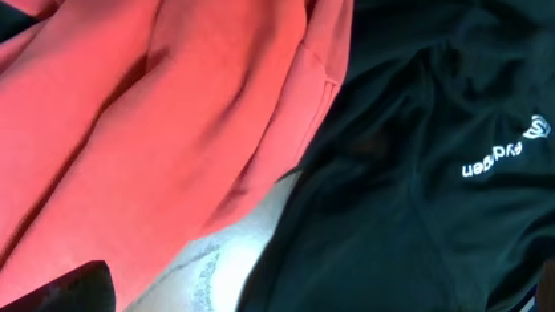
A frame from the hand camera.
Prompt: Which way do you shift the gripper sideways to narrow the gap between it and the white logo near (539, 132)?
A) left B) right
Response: B

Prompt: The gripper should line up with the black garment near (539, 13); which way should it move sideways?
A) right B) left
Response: A

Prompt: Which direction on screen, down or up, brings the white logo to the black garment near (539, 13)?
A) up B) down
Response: A

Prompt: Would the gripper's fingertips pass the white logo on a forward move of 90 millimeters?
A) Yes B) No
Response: B

